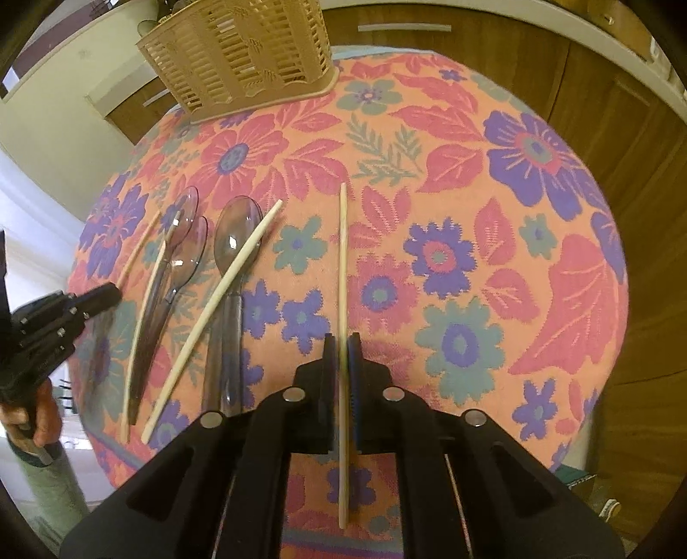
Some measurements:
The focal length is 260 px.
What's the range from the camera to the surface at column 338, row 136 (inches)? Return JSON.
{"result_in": 7}

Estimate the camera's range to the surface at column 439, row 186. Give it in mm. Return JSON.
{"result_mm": 152}

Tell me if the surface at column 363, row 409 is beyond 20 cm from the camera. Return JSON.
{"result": false}

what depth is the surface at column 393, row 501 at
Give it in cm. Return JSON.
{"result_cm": 10}

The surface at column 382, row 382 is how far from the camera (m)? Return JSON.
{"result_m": 0.09}

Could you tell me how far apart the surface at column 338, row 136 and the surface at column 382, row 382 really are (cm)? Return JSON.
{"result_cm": 18}

